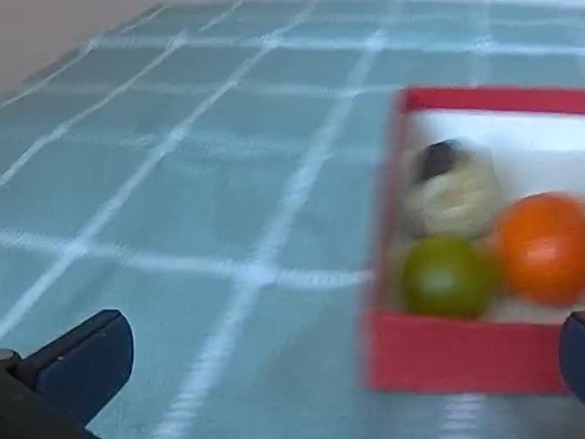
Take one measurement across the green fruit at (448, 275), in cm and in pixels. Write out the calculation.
True size ~ 3.3 cm
Endpoints: (401, 272), (498, 280)
Size in the image = sqrt((498 - 401)**2 + (280 - 272)**2) = 97 px
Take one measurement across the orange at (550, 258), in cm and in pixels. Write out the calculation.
True size ~ 4.1 cm
Endpoints: (550, 193), (550, 304)
Size in the image = 304 - 193 = 111 px
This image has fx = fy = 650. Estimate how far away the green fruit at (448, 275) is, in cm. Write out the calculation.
Depth = focal length * true size / size in the image = 650 * 3.3 / 97 = 22.1 cm
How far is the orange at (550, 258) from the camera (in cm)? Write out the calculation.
Depth = focal length * true size / size in the image = 650 * 4.1 / 111 = 24.0 cm
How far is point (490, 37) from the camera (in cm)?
55.8
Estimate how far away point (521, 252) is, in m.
0.221
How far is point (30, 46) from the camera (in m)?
0.870
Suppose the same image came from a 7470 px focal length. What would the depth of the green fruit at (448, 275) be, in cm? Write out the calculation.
Depth = focal length * true size / size in the image = 7470 * 3.3 / 97 = 254.1 cm
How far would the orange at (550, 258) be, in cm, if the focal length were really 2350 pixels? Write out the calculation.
Depth = focal length * true size / size in the image = 2350 * 4.1 / 111 = 86.8 cm
